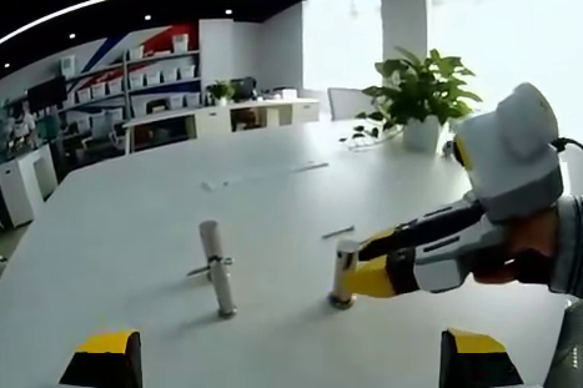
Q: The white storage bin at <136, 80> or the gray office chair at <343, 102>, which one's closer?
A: The gray office chair
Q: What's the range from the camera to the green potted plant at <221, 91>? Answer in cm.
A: ~298.5 cm
